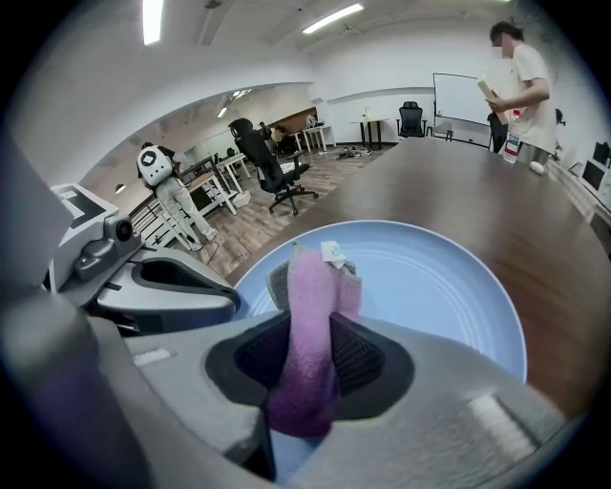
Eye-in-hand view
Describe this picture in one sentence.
A gripper holds a purple and grey cloth over a light blue plate on a brown table, in a large room with office chairs, a whiteboard and two people in the background.
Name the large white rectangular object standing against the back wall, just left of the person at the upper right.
a whiteboard
I'd like the distance from the camera to the point at (277, 163). (Unit: inches) Number only.
56.3
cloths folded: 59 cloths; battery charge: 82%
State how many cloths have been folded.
59 cloths have been folded.
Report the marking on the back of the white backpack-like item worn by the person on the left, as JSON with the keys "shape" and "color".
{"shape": "diamond", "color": "black"}
Pick the farther one: the plate at (431, 286) or the point at (324, 155).
point at (324, 155)
